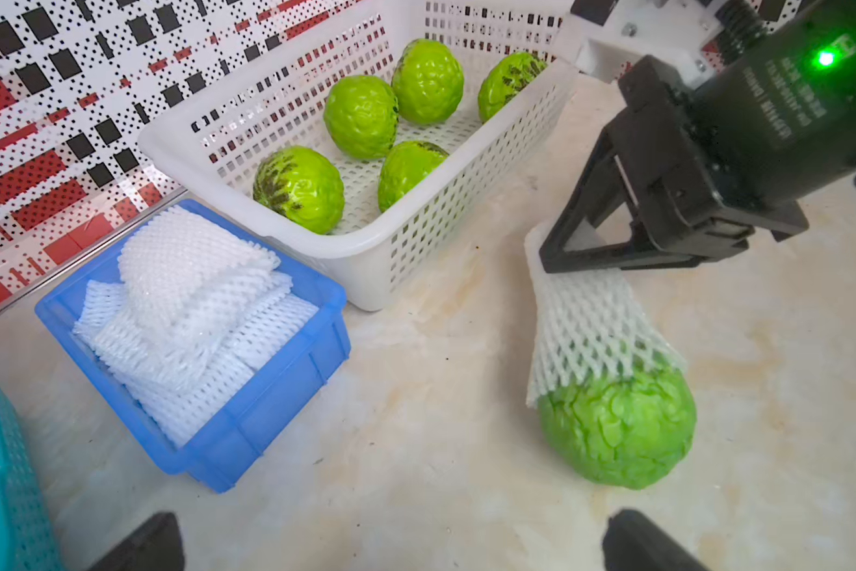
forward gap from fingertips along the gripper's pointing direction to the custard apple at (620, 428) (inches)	3.5
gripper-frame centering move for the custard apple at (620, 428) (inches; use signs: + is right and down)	[+4.1, +2.2]
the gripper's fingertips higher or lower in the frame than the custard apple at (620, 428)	lower
